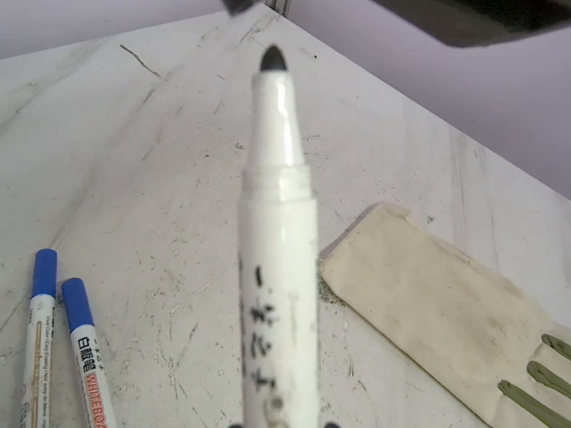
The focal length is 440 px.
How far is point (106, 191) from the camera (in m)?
0.352
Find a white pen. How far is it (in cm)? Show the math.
Pixel: (291, 378)
Endpoints: (241, 322), (316, 321)
Size in pixels = sqrt((316 - 241)**2 + (322 - 321)**2) = 75 px
Actual size ~ 1.1 cm
Depth = focal length * actual size / size in pixels = 440 * 1.1 / 75 = 6.5 cm
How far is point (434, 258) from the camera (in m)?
0.382
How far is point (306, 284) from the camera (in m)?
0.066
